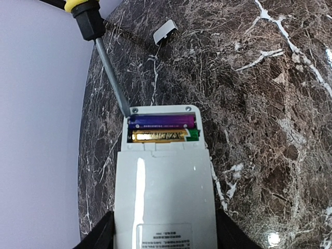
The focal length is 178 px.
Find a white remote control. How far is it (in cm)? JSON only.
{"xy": [163, 193], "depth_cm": 9.0}
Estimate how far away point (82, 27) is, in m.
0.07
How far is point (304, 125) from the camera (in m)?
0.14
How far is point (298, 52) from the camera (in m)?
0.15
